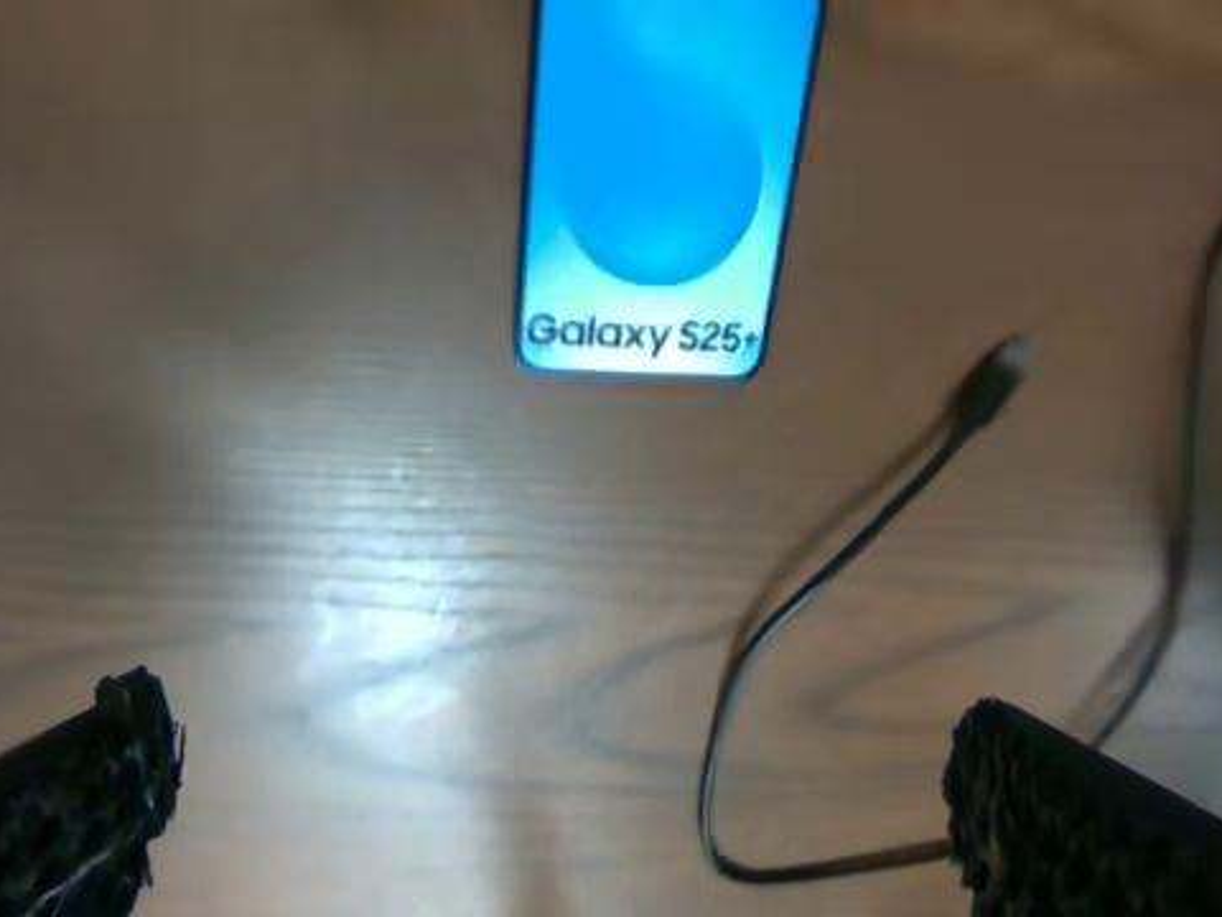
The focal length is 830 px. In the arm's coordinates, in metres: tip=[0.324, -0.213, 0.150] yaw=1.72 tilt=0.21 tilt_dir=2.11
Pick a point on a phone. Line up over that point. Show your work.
Phone: pixel (670, 80)
Where the gripper would land: (451, 376)
Error right in the image ~ 0.058 m
Error up in the image ~ 0.079 m
Image right, in the arm's axes = (cos(yaw), sin(yaw)) = (cos(1.72), sin(1.72)) = (-0.149, 0.989)
Image up, in the arm's axes = (-sin(yaw), cos(yaw)) = (-0.989, -0.149)
Move = error right * image right + error up * image up = 0.058 * (-0.149, 0.989) + 0.079 * (-0.989, -0.149) = (-0.087, 0.046) m
Target = tip + move = (0.324, -0.213) + (-0.087, 0.046) = (0.237, -0.167) m
Length of the move = sqrt((-0.087)**2 + 0.046**2) = 0.098 m
Lined up before moving (within 0.02 m)? 0.098 >= 0.02, so no
